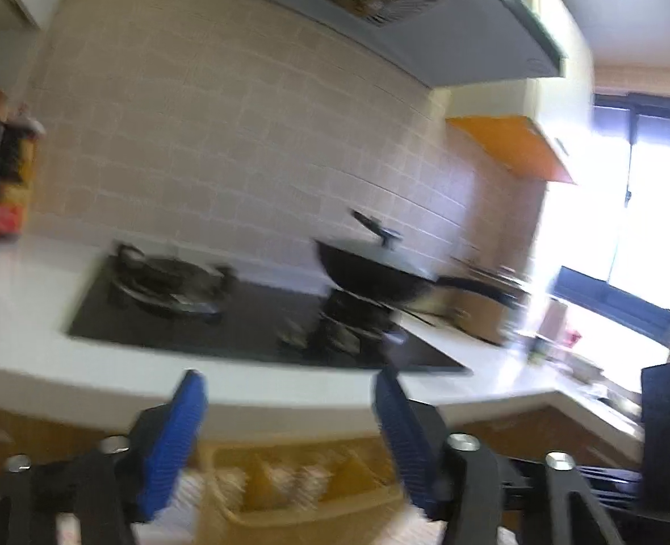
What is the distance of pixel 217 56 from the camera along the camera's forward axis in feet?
2.391

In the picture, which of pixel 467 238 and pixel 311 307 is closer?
pixel 311 307

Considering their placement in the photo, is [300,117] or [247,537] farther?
[300,117]

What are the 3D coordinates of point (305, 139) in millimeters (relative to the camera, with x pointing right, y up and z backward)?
(-73, 365, -910)

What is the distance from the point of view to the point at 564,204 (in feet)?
4.414

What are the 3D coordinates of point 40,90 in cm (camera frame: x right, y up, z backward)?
(-67.9, 45.7, -52.4)

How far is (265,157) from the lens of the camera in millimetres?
868

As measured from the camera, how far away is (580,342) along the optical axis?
1.260 meters

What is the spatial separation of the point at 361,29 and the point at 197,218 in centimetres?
72.4

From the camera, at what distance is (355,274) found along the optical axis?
696 mm

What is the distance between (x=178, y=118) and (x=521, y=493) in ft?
2.948

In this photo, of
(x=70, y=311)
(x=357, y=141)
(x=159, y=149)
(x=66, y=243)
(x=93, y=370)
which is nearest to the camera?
(x=93, y=370)

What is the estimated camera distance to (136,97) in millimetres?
663

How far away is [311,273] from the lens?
3.362 feet

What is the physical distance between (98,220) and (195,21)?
0.566 meters

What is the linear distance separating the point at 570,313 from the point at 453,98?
927mm

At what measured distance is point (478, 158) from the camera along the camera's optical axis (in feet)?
4.129

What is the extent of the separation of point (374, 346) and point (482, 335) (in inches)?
25.68

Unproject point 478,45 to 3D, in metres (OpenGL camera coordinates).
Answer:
(0.396, 0.591, -0.720)

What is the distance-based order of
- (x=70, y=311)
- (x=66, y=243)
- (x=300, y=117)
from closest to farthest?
(x=70, y=311) → (x=66, y=243) → (x=300, y=117)

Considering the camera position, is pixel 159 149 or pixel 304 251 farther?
pixel 304 251

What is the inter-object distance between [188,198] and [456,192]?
0.939 m

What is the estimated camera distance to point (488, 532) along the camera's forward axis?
5.2cm
